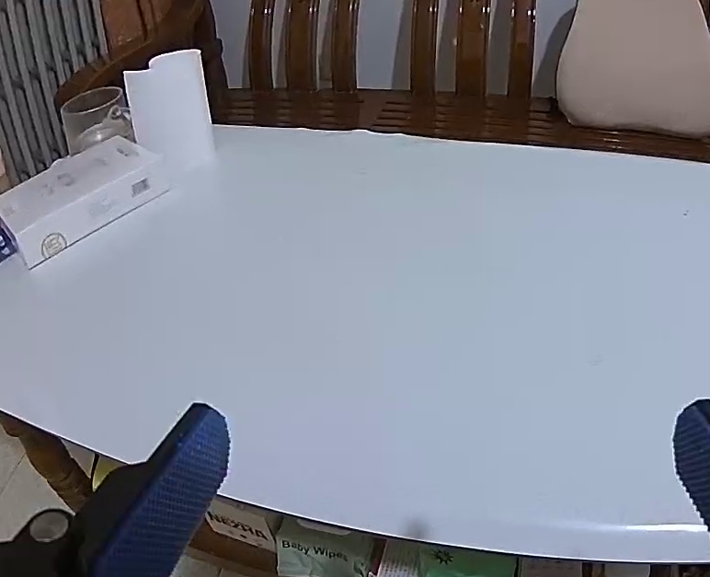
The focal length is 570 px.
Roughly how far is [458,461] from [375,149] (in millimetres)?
416

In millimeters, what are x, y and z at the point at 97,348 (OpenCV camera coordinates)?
(-206, 49, 416)

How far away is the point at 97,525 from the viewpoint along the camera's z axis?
7.6 cm

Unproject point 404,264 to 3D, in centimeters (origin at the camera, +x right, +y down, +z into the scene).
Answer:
(4.1, -2.0, 46.5)

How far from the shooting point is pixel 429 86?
1.371 m

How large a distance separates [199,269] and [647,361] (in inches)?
14.51

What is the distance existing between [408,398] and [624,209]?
0.303 m

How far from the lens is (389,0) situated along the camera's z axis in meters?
1.383

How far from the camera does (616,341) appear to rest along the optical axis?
0.368 metres

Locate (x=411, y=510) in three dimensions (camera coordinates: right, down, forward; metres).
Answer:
(0.028, 0.123, 0.296)

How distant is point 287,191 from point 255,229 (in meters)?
0.072

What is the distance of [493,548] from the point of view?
0.273 metres

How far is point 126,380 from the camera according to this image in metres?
0.390

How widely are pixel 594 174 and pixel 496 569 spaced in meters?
0.434

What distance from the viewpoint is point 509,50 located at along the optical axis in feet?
4.213

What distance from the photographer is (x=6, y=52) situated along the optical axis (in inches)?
39.94

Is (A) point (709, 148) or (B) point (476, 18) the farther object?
(B) point (476, 18)

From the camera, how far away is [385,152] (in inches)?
24.85

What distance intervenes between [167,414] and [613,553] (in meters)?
0.288

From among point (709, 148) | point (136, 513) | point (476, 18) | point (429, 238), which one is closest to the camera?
point (136, 513)

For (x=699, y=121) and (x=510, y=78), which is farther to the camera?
(x=510, y=78)

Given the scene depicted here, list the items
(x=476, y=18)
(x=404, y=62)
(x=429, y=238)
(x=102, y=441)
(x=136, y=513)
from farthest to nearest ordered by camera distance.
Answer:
(x=404, y=62), (x=476, y=18), (x=429, y=238), (x=102, y=441), (x=136, y=513)

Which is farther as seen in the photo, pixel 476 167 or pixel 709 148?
pixel 709 148
